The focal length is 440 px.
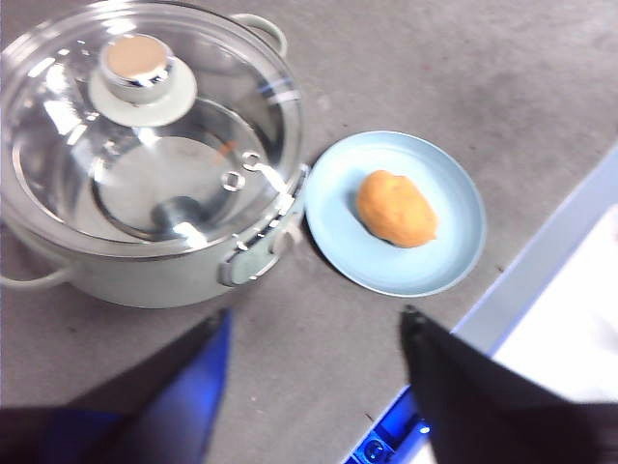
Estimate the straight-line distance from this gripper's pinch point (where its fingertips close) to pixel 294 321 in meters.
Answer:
0.303

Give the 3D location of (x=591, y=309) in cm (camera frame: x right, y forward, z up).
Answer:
(30.2, 48.4, -8.5)

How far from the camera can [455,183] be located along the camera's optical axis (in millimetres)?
508

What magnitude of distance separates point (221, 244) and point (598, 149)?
53.0 cm

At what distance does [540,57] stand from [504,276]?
359mm

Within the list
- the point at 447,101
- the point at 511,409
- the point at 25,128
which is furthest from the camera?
the point at 447,101

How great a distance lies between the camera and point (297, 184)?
1.178 feet

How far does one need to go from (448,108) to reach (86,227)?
0.447 meters

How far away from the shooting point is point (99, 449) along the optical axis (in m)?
0.066

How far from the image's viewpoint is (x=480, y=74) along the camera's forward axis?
1.985ft

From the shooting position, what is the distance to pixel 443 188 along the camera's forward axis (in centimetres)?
51.0

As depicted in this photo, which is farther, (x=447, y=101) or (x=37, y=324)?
(x=447, y=101)

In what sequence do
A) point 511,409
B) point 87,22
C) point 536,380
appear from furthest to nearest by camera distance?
point 536,380 > point 87,22 > point 511,409

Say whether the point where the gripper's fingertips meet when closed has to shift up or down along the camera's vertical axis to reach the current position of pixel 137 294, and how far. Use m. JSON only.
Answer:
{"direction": "down", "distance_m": 0.022}

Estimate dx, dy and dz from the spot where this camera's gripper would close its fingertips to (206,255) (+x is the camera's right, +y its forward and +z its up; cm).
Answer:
(-7.9, 18.1, 1.0)

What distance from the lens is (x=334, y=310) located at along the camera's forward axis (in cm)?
44.0

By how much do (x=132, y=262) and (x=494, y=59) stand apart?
1.849 ft

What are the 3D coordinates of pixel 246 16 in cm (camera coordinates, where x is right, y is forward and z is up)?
(-6.5, 41.2, 20.2)

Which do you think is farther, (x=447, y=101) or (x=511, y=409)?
(x=447, y=101)

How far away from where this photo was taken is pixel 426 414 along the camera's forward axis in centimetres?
11.1

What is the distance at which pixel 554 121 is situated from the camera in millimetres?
591

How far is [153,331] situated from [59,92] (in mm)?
218

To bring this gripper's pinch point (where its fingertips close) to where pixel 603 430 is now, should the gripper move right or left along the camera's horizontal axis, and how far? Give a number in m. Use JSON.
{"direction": "right", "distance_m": 0.035}

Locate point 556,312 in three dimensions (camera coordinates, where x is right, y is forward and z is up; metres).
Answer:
(0.260, 0.477, -0.087)

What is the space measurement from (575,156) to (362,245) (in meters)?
0.325

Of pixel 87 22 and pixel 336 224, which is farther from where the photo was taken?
pixel 336 224

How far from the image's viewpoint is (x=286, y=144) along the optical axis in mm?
364
